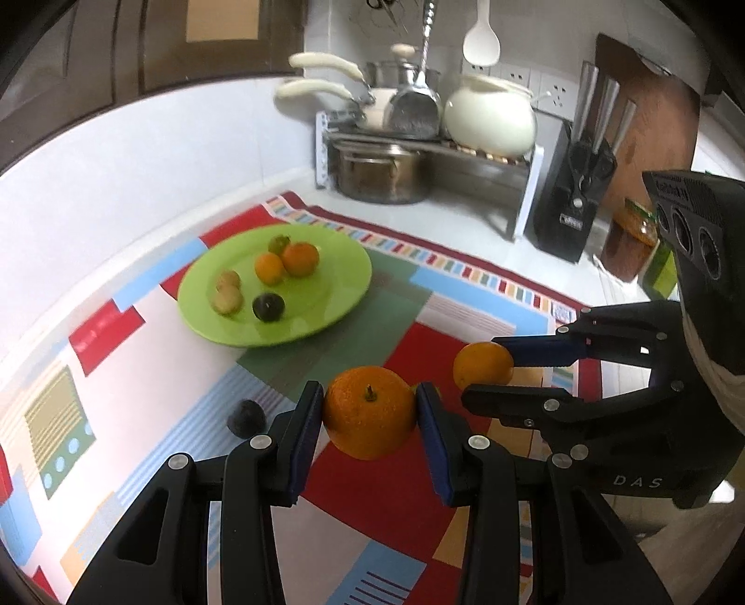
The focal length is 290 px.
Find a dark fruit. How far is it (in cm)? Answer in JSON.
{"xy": [267, 305], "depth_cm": 24.6}
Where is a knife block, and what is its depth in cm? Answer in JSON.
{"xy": [578, 179], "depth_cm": 30.1}
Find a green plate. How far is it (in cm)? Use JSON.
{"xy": [316, 301], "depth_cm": 28.4}
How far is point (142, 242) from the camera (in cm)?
28.9
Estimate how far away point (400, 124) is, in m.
0.397
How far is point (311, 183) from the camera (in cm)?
53.0
